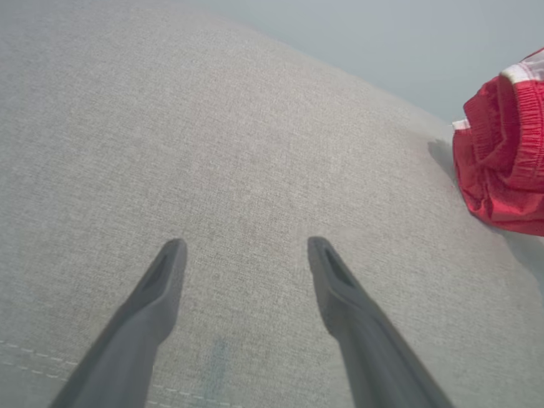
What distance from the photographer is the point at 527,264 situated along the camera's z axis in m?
0.28

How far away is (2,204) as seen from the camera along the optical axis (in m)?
0.14

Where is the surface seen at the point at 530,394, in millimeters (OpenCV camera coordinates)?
(174, 128, 199)

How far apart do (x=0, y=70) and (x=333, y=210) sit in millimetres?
240

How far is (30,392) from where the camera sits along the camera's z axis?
109mm

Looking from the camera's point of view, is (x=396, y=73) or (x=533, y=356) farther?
(x=396, y=73)

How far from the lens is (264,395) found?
0.14 meters

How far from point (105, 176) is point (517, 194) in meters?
0.33

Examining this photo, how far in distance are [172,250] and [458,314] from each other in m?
0.21

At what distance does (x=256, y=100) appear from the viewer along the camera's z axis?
0.894 feet

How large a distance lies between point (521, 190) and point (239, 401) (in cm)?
29.8

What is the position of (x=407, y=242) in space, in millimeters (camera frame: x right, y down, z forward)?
(99, 29, 229)

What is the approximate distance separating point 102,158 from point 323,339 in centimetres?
16.2

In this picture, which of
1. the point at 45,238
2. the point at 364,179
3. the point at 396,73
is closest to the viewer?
the point at 45,238

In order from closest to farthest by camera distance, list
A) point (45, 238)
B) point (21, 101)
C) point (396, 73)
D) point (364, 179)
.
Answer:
point (45, 238) → point (21, 101) → point (364, 179) → point (396, 73)

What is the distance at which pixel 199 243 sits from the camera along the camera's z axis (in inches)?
6.53

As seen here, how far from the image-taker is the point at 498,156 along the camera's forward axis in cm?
29.0

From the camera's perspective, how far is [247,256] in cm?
17.3

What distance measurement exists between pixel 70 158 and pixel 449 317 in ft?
0.84

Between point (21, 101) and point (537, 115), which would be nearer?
point (21, 101)

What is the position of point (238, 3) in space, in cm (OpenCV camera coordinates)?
(-7.6, -44.2, 69.6)

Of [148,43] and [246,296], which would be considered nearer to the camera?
[246,296]

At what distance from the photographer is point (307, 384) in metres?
0.15
